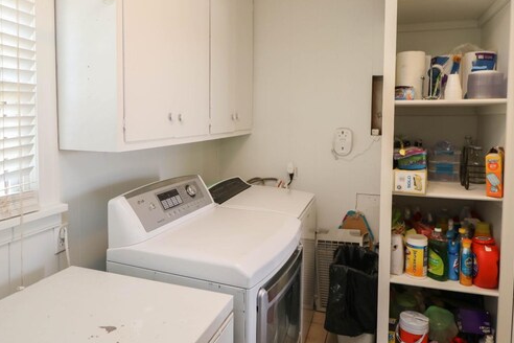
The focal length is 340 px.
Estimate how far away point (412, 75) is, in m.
1.749
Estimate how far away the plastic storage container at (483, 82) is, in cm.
162.6
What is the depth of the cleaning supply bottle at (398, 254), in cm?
178.5
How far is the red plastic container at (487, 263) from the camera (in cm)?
162.5
